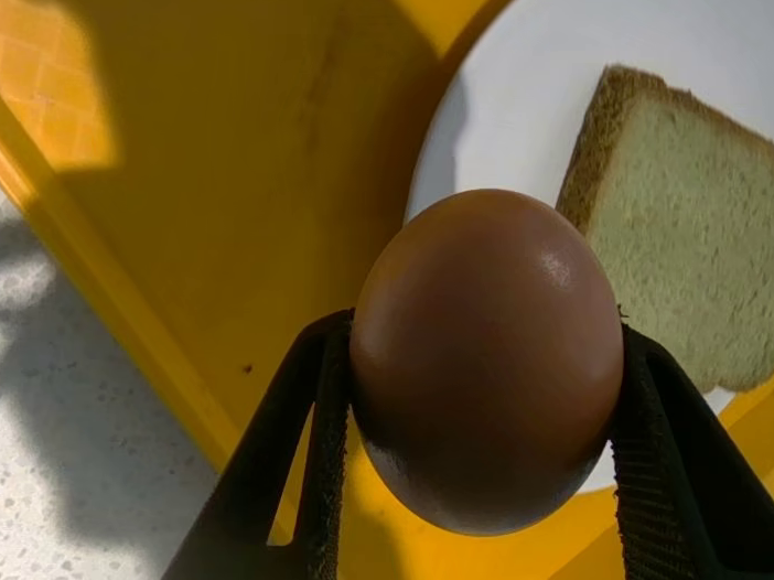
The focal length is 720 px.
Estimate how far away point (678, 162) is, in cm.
24.4
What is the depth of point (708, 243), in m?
0.265
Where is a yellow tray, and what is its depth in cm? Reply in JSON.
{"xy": [191, 116], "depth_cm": 18.7}
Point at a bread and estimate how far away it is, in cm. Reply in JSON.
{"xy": [696, 210], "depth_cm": 25.6}
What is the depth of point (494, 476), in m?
0.106
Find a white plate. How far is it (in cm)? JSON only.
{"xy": [715, 33], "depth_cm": 24.5}
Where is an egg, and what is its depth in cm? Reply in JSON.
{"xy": [484, 329], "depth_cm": 9.8}
